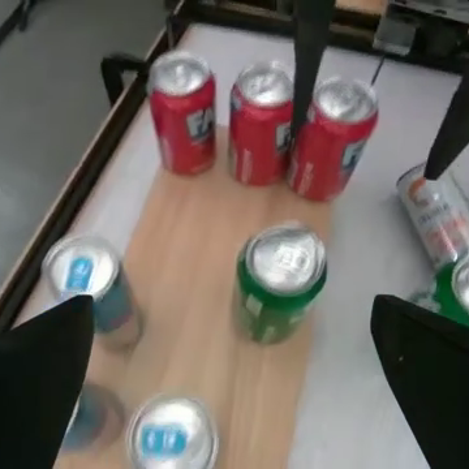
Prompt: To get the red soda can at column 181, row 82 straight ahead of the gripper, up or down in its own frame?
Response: Move up.

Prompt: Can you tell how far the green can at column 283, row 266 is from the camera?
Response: It's about 286mm away.

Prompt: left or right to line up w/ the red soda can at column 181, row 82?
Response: Left, that's it.

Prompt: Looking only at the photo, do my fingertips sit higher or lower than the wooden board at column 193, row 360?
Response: In the photo, the fingertips appear higher than the wooden board at column 193, row 360.

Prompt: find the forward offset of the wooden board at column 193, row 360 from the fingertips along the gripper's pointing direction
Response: I'd say 221mm.

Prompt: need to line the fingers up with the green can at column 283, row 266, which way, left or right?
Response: Right, judging by the image.

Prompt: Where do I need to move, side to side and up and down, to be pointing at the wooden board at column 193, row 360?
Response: Approximately 8mm left and 176mm down.

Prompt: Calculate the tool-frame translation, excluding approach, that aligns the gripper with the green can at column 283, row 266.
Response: Move 53mm right and 60mm down.

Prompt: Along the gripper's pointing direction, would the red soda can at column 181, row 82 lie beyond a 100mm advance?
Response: Yep

